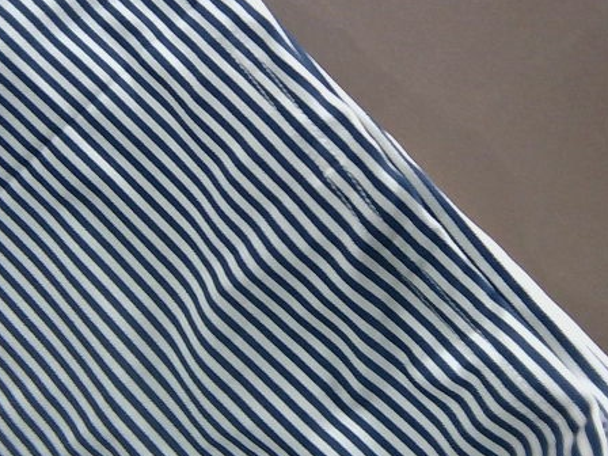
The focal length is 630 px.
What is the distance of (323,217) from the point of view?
0.230m

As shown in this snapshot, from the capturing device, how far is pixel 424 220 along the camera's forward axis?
0.228 metres

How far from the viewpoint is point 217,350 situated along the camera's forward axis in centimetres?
23.5

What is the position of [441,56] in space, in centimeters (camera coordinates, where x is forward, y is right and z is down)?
(23.5, 5.1, -6.3)

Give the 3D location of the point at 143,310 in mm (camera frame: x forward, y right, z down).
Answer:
(240, -62, 32)

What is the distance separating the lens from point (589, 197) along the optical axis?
23.0 centimetres

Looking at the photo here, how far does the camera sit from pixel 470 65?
0.234m

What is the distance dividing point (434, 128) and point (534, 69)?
0.041 m

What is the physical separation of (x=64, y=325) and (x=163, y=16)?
127 millimetres

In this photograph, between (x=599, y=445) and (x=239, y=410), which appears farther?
(x=239, y=410)

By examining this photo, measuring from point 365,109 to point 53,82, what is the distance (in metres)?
0.122

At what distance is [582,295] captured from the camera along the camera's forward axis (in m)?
0.230

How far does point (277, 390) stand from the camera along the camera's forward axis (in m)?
0.235

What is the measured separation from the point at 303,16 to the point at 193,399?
5.97 inches

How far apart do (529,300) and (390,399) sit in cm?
6.1

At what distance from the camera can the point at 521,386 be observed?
0.716 feet

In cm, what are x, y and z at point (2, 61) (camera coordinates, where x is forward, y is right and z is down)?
(23.7, -11.7, -6.5)

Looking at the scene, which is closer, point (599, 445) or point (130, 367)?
point (599, 445)

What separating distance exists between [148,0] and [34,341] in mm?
142

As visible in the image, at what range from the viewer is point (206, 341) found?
0.235 m
